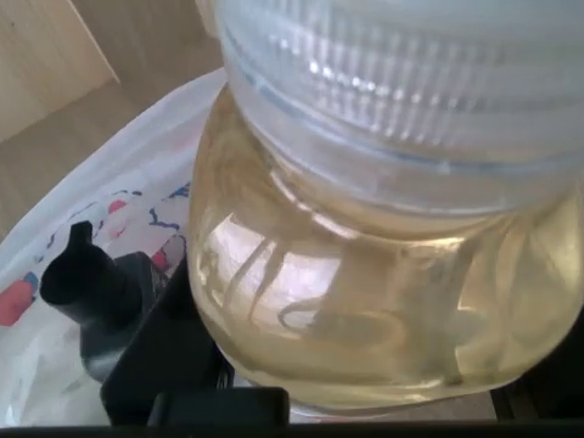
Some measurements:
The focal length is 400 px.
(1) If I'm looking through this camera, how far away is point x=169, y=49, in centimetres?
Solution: It's roughly 54.1 centimetres from the lens.
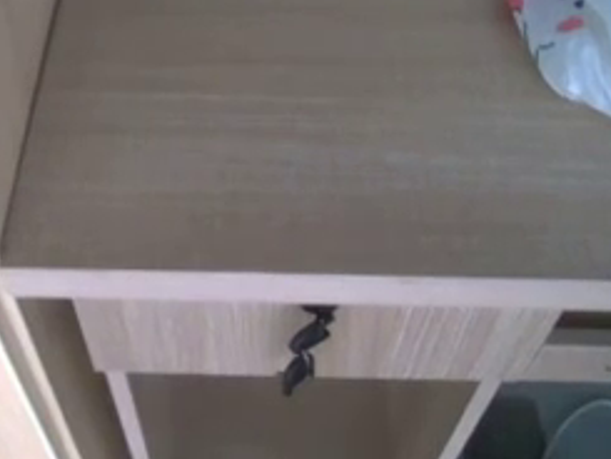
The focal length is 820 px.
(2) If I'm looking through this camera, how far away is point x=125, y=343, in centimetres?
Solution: It's roughly 50.4 centimetres from the lens.
